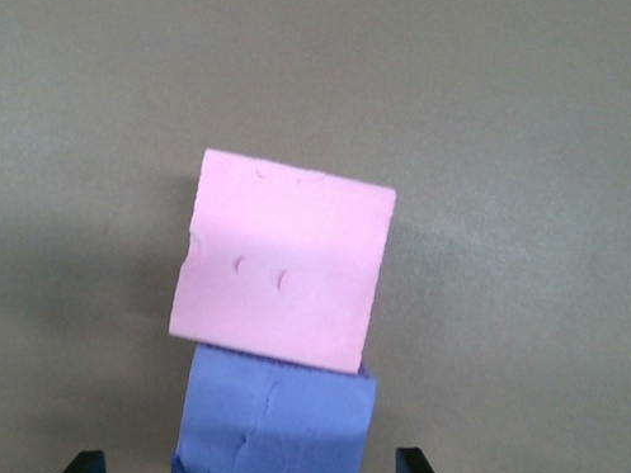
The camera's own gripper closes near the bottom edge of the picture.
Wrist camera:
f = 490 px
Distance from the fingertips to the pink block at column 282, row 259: 6.7 cm.
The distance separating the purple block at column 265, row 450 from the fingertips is 0.9 cm.
